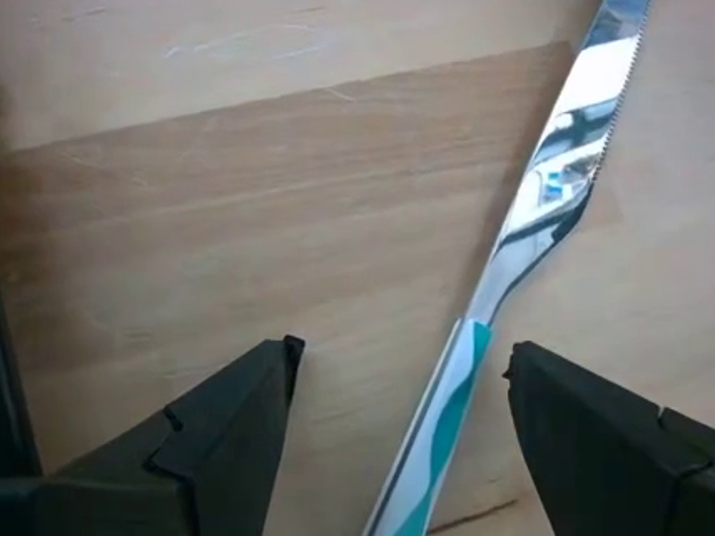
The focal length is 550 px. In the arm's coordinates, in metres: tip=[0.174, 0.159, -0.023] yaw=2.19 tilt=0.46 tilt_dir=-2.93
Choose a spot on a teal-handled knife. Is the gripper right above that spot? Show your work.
Teal-handled knife: at (496, 298)
Going straight down, the gripper lands at: (411, 369)
Gap right in the picture ≈ 0.013 m
Gap up in the picture ≈ 0.014 m
Picture right, in the arm's axes = (cos(yaw), sin(yaw)) = (cos(2.19), sin(2.19)) = (-0.580, 0.814)
Picture up, in the arm's axes = (-sin(yaw), cos(yaw)) = (-0.814, -0.580)
Move = gap right × picture right + gap up × picture up = 0.013 × (-0.580, 0.814) + 0.014 × (-0.814, -0.580) = (-0.019, 0.002) m
Goal = tip + move = (0.174, 0.159) + (-0.019, 0.002) = (0.155, 0.161) m
Distance to move = √((-0.019)² + 0.002²) = 0.019 m
Lined up (within 0.02 m)? 0.019 < 0.02, so yes
